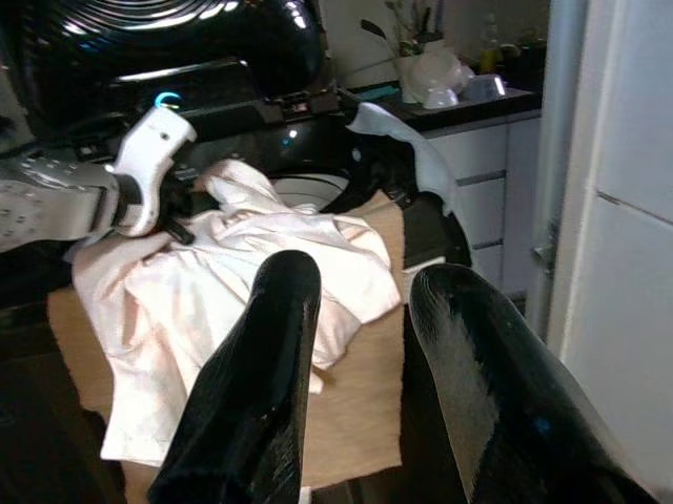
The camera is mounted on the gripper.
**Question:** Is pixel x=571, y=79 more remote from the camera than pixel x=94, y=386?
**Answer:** no

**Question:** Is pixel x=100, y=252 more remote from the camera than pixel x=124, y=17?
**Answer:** no

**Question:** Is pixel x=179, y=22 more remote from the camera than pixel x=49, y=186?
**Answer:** yes

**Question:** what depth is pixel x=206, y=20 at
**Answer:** 63.8 centimetres

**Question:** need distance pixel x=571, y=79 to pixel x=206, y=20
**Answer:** 53.6 centimetres

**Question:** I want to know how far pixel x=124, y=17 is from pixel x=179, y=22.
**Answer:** 8.7 centimetres

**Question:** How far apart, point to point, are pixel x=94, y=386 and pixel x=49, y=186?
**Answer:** 22.1 centimetres

